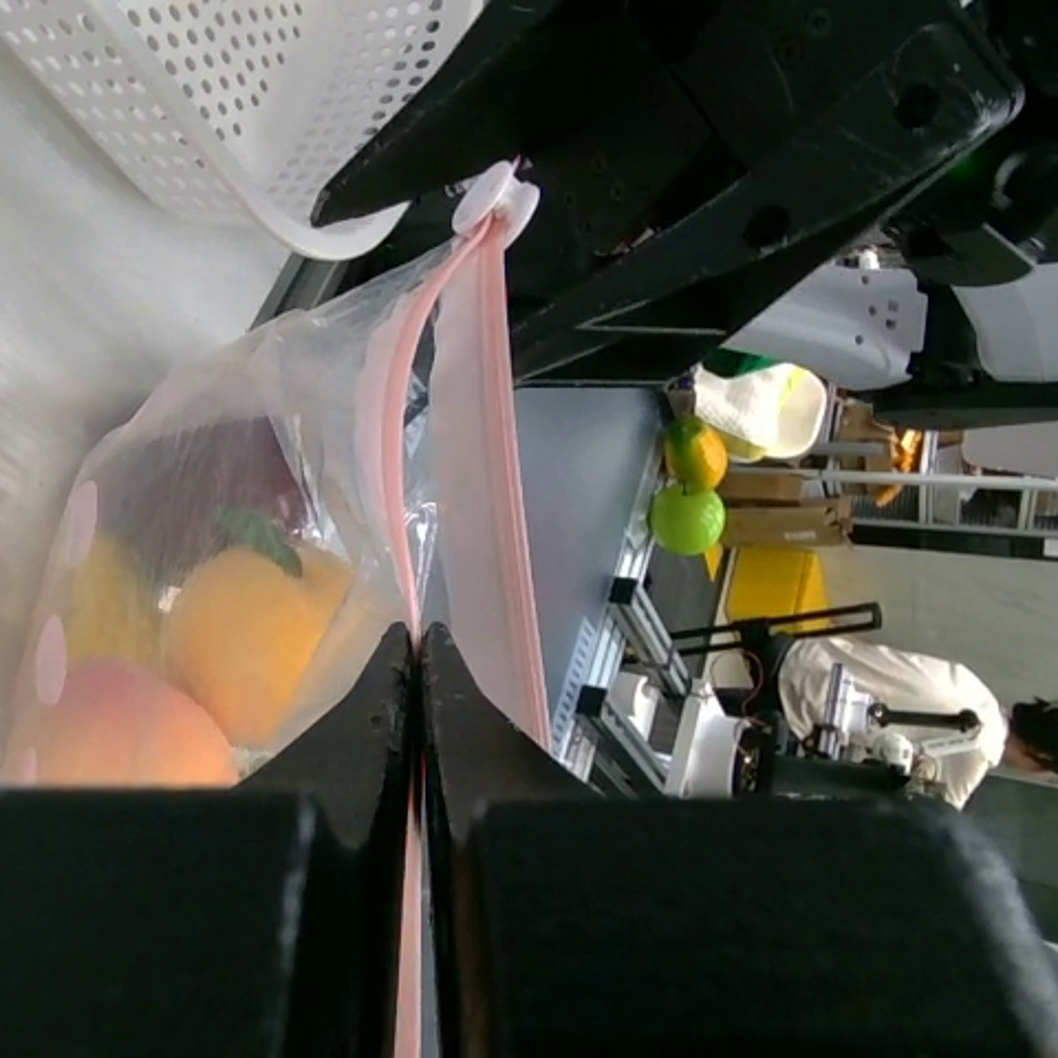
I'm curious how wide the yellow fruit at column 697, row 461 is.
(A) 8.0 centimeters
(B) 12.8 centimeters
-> (A) 8.0 centimeters
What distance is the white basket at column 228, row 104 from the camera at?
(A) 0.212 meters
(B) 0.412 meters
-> (B) 0.412 meters
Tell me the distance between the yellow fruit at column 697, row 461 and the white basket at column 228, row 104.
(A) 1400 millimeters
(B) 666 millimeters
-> (B) 666 millimeters
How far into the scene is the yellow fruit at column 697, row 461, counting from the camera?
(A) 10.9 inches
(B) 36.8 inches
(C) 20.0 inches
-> (B) 36.8 inches
